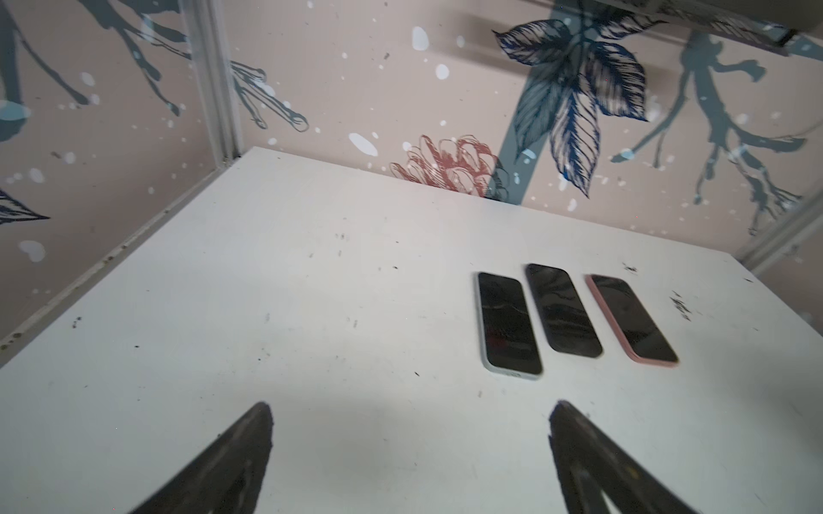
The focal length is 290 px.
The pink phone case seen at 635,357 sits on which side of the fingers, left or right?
right
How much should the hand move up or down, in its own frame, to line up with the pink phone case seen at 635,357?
down 20.8 centimeters
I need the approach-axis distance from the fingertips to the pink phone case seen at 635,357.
around 22.3 centimeters
